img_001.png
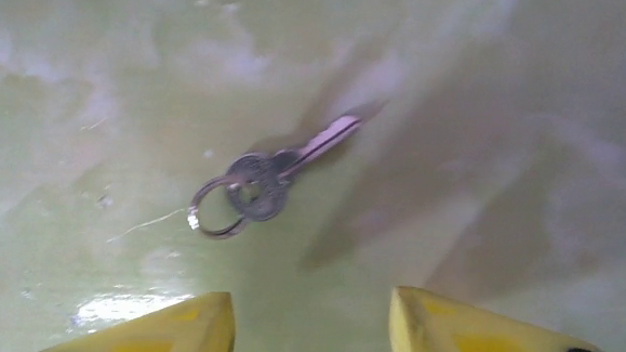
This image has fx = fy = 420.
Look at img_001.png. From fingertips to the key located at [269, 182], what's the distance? about 3.0 cm
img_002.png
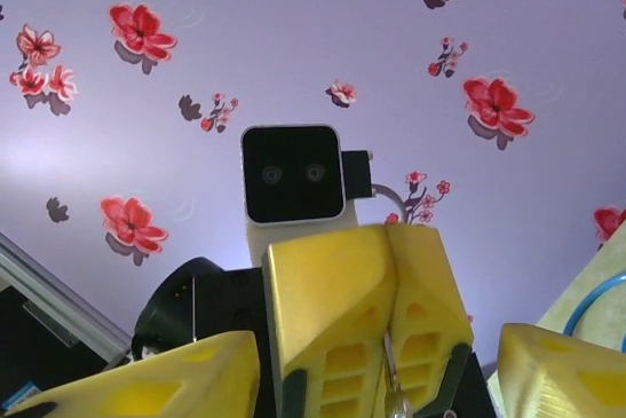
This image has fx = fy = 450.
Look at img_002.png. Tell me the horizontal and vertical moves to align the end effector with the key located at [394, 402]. 0.5 cm to the right / 2.8 cm down
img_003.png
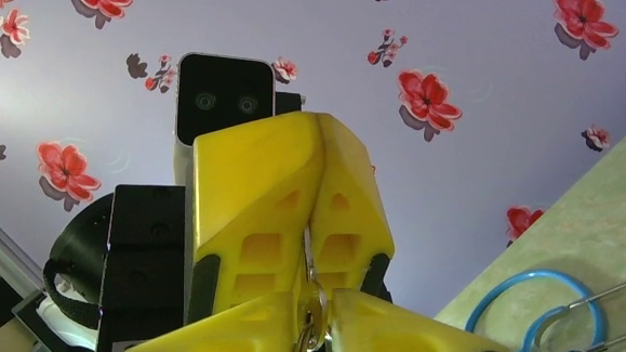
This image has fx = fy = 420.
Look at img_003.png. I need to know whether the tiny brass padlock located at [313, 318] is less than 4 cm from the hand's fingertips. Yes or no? yes
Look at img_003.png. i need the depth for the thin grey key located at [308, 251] about 9.7 cm
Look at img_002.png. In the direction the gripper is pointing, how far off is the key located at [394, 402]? about 0.9 cm
